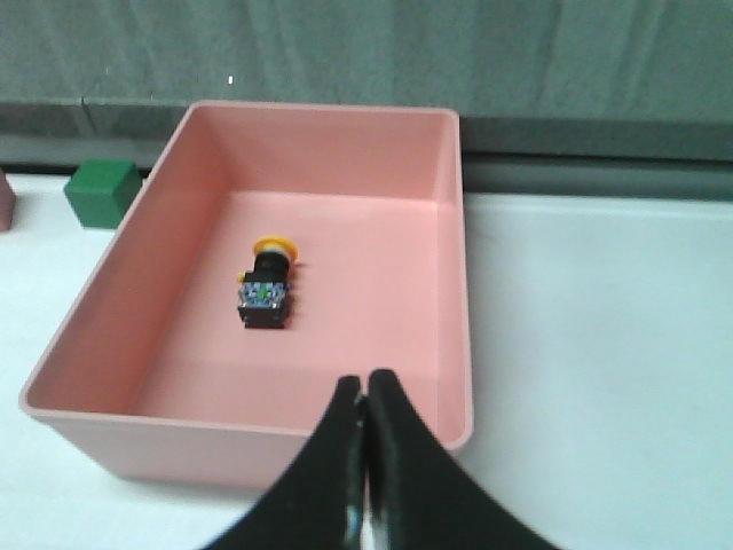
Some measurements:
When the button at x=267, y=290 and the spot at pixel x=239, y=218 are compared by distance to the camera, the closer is the button at x=267, y=290.
